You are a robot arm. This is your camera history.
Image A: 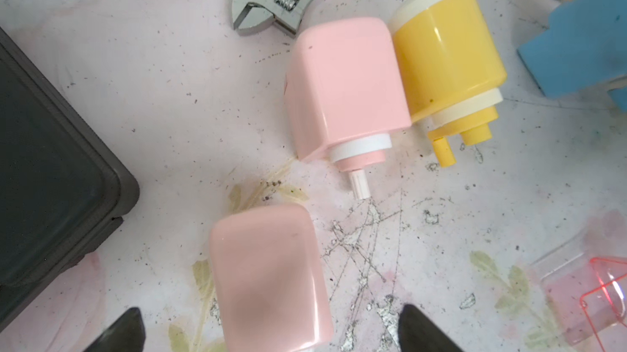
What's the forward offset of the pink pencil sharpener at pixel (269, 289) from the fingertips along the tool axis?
0.032 m
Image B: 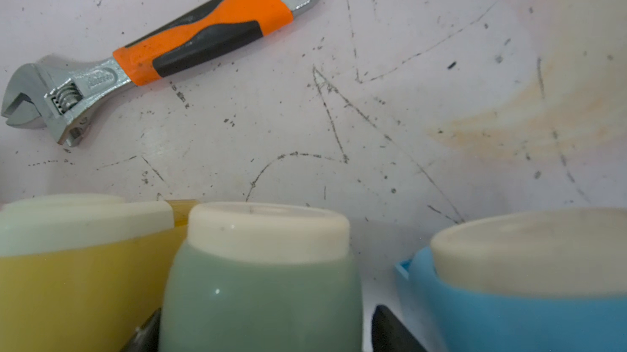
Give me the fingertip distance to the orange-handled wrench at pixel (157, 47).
0.140 m
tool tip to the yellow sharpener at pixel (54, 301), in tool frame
left 0.059 m, then up 0.021 m, then back 0.009 m
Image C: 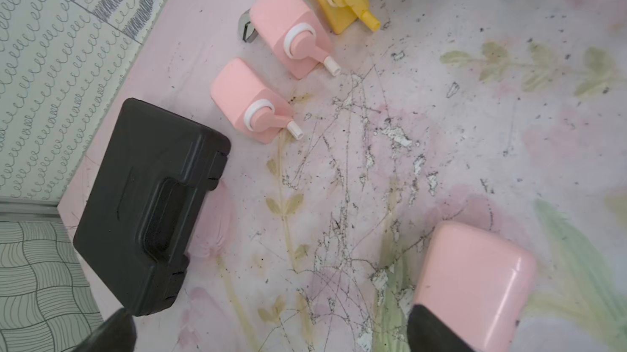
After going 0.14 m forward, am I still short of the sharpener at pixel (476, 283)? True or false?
false
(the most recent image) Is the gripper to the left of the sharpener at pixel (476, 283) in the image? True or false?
true
